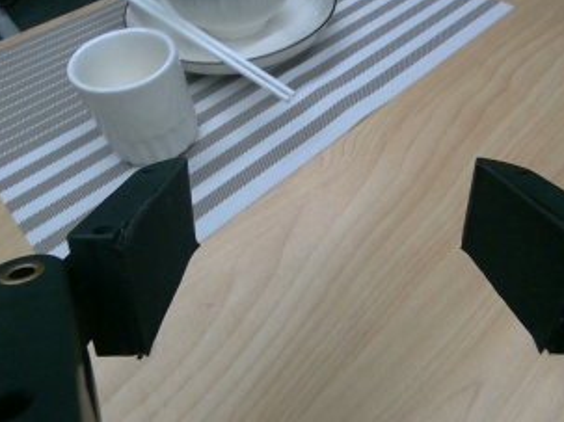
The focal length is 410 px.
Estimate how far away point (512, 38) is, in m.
0.357
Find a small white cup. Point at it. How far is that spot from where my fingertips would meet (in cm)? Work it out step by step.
Where the fingertips would meet: pixel (323, 181), depth ≈ 10.8 cm
Small white cup: pixel (134, 92), depth ≈ 22.6 cm
Forward = object depth - fingertip depth = 22.6 - 10.8 = 11.8 cm
Right of the fingertips ≈ -10.0 cm
Down from the fingertips ≈ -5.6 cm
Distance = √(forward² + right² + down²) = √(11.8² + (-10.0)² + (-5.6)²) = 16.4 cm
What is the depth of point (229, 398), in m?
0.192
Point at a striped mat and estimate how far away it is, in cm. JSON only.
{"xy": [32, 153], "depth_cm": 29.0}
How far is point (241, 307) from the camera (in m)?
0.218
